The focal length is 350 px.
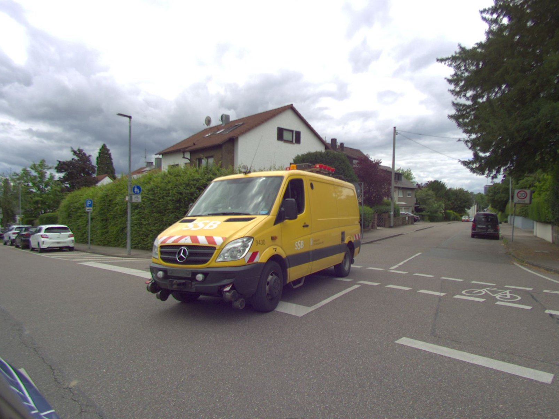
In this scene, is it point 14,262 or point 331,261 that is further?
point 14,262

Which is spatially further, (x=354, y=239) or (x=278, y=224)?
(x=354, y=239)

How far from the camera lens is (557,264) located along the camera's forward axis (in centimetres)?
1109

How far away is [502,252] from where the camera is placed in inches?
644

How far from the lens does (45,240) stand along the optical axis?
63.0ft

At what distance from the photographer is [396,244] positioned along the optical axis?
19.1m

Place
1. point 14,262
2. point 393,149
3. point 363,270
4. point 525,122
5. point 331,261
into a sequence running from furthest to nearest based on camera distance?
point 393,149 > point 14,262 > point 525,122 > point 363,270 > point 331,261

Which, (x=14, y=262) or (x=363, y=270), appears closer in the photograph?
(x=363, y=270)

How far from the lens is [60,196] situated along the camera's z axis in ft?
179

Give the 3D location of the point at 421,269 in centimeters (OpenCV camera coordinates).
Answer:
(421, 172, 1008)

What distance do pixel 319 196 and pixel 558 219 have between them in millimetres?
17328

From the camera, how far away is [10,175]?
40.1m

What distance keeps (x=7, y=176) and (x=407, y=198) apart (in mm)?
60359

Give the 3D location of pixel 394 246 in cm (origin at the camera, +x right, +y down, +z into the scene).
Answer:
(606, 189, 1798)

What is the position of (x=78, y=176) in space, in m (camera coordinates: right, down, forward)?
(-31.95, -5.04, 57.11)

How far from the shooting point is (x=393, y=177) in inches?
1243

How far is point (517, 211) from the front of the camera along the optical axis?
42.0 meters

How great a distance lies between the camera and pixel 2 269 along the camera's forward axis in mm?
12733

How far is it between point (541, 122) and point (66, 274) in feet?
52.0

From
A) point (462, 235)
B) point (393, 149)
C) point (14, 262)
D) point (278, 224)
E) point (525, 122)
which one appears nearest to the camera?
point (278, 224)

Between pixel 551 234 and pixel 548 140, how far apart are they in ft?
40.0

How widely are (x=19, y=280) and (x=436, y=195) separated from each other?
233 feet

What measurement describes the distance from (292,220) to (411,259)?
839 centimetres
